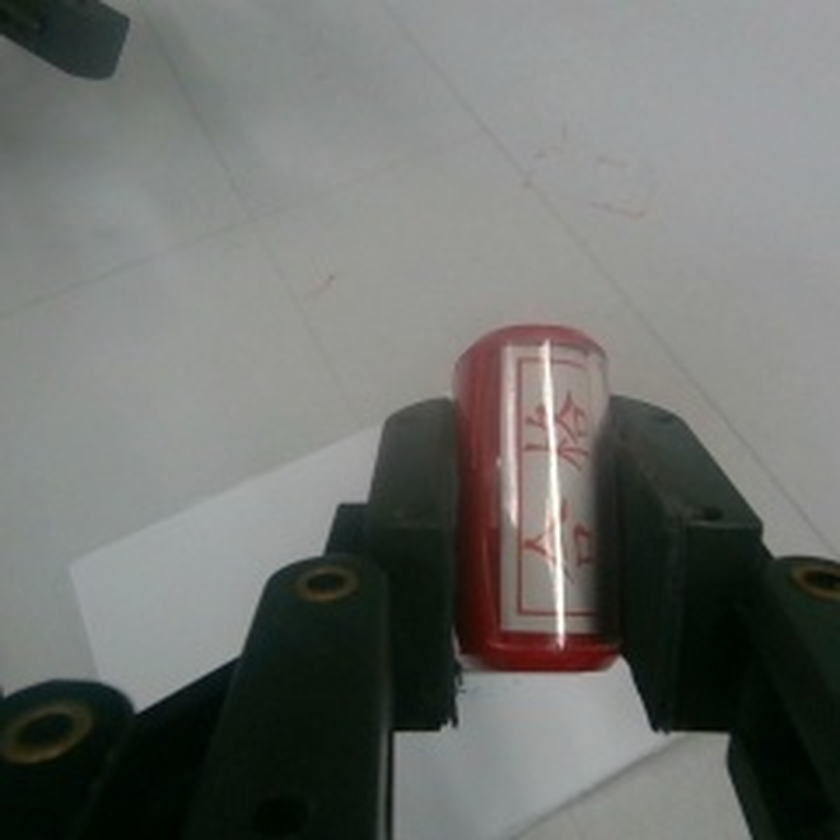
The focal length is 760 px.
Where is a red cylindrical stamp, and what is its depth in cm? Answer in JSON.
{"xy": [537, 603], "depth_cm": 8.9}
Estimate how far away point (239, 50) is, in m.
0.307
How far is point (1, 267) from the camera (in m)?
0.253
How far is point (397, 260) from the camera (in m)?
0.249
